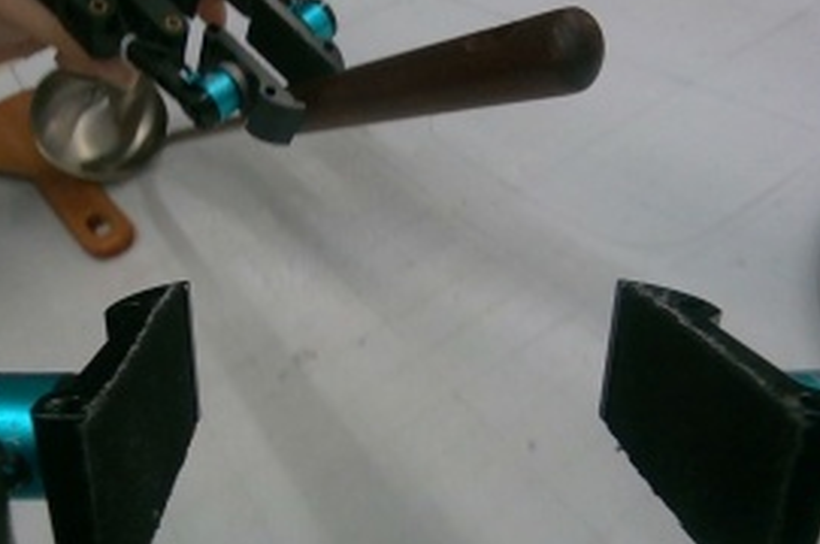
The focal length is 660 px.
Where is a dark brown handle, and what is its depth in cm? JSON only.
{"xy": [531, 58], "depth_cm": 14.7}
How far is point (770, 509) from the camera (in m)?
0.072
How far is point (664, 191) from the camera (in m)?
0.246
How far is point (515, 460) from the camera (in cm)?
18.7
